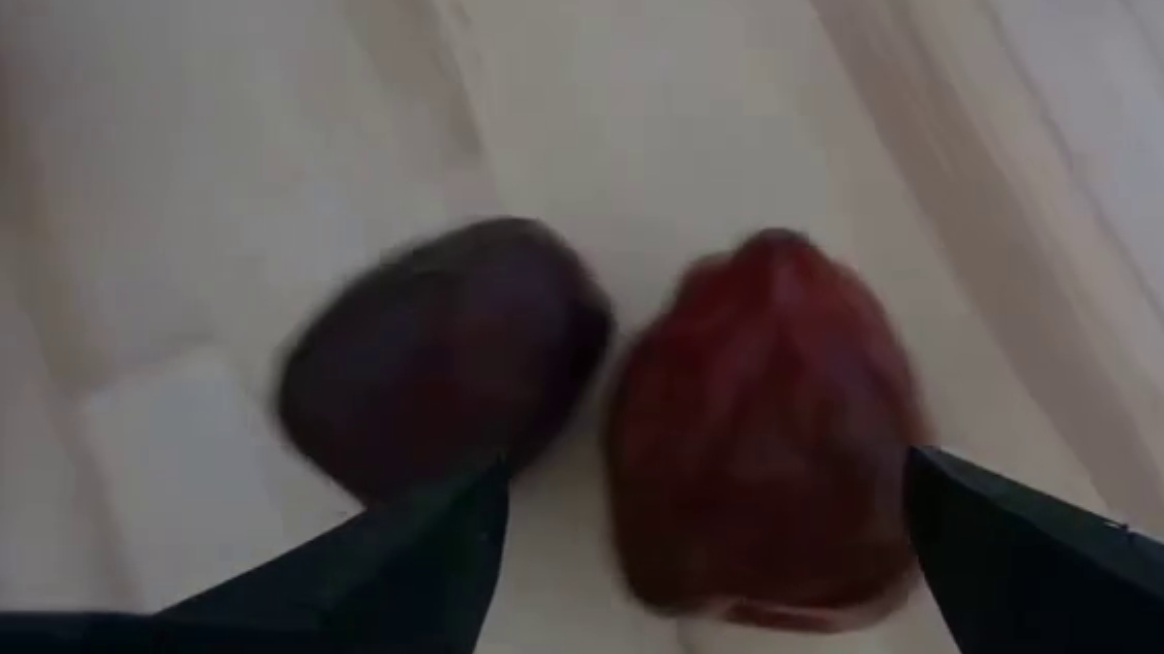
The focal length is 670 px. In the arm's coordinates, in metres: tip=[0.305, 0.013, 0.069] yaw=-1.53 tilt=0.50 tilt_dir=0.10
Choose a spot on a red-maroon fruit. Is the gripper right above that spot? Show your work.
Red-maroon fruit: pixel (758, 430)
Spot straight below the gripper: (708, 473)
Gap right in the picture ~ 0.009 m
Gap up in the picture ~ 0.008 m
Picture right, in the arm's axes = (cos(yaw), sin(yaw)) = (cos(-1.53), sin(-1.53)) = (0.041, -0.999)
Picture up, in the arm's axes = (-sin(yaw), cos(yaw)) = (0.999, 0.041)
Move = gap right * picture right + gap up * picture up = 0.009 * (0.041, -0.999) + 0.008 * (0.999, 0.041) = (0.008, -0.009) m
New position = tip + move = (0.305, 0.013) + (0.008, -0.009) = (0.313, 0.004) m
Length of the move = sqrt(0.008**2 + (-0.009)**2) = 0.012 m
Lined up (within 0.02 m)? 0.012 < 0.02, so yes
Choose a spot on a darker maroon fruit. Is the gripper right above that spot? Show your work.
Darker maroon fruit: pixel (442, 355)
Spot straight below the gripper: (708, 473)
Gap right in the picture ~ -0.051 m
Gap up in the picture ~ 0.022 m
Picture right, in the arm's axes = (cos(yaw), sin(yaw)) = (cos(-1.53), sin(-1.53)) = (0.041, -0.999)
Picture up, in the arm's axes = (-sin(yaw), cos(yaw)) = (0.999, 0.041)
Move = gap right * picture right + gap up * picture up = -0.051 * (0.041, -0.999) + 0.022 * (0.999, 0.041) = (0.020, 0.052) m
New position = tip + move = (0.305, 0.013) + (0.020, 0.052) = (0.325, 0.065) m
Length of the move = sqrt(0.020**2 + 0.052**2) = 0.056 m
Lined up (within 0.02 m)? 0.056 >= 0.02, so no
